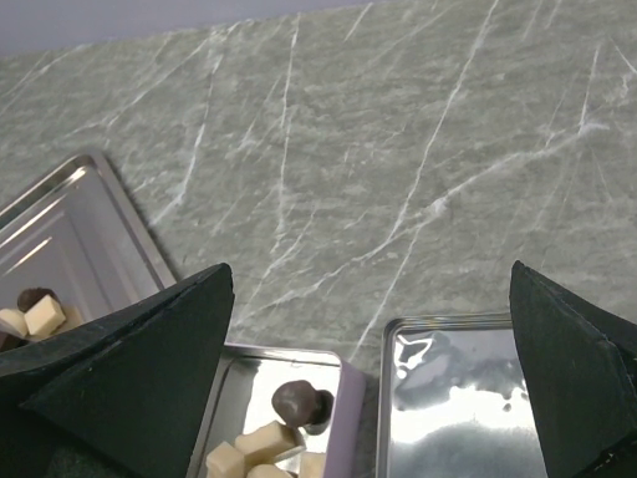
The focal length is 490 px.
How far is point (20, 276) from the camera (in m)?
0.494
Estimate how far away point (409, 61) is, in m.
0.493
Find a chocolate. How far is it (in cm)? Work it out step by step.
Pixel: (299, 405)
Edge pixels: (300, 380), (305, 424)
Size in pixels = sqrt((305 - 300)^2 + (424 - 380)^2) = 44 px
Real size: about 2.9 cm
Distance = focal length * real size / size in pixels = 490 * 2.9 / 44 = 32.3 cm
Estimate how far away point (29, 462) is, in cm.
6.7
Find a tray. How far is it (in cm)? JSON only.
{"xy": [459, 452], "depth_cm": 30.7}
